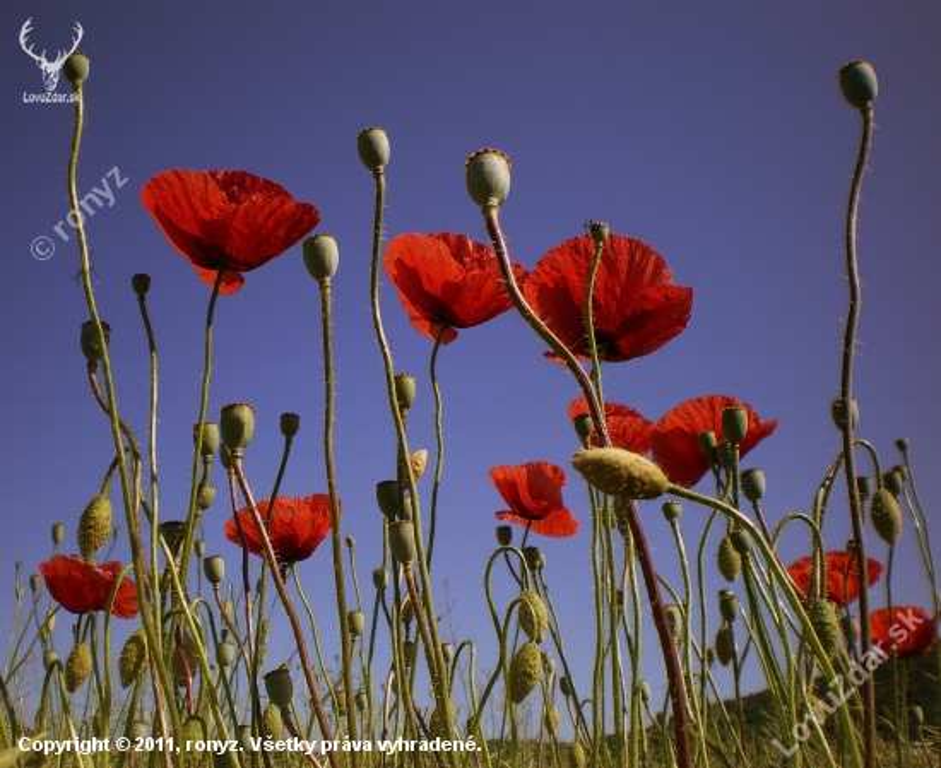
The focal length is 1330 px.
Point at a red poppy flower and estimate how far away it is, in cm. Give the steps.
Pixel: (226, 219)
Edges: (141, 200), (308, 231)
Apparent size = √((308 − 141)² + (231 − 200)²) = 170 px
Physical size ≈ 6.8 cm
Distance = focal length × physical size / apparent size = 1330 × 6.8 / 170 = 53.2 cm
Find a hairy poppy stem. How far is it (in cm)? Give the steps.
Pixel: (337, 515)
Edges: (320, 283), (355, 765)
Apparent size = √((355 − 320)² + (765 − 283)²) = 483 px
Physical size ≈ 15.4 cm
Distance = focal length × physical size / apparent size = 1330 × 15.4 / 483 = 42.4 cm
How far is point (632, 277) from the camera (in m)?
0.560
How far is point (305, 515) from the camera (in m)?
0.644
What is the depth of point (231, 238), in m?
0.527
